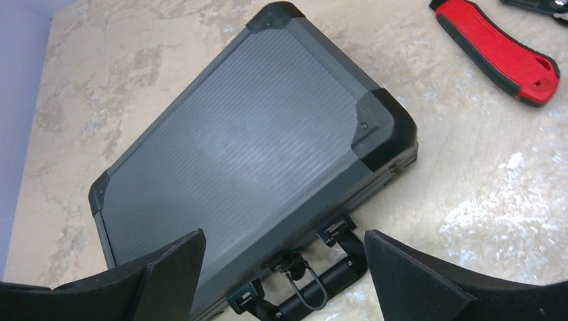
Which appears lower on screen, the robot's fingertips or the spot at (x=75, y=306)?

the spot at (x=75, y=306)

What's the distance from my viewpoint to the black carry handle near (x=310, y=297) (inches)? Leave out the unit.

12

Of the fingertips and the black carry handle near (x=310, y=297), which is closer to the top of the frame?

the fingertips

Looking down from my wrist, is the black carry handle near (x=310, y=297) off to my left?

nope

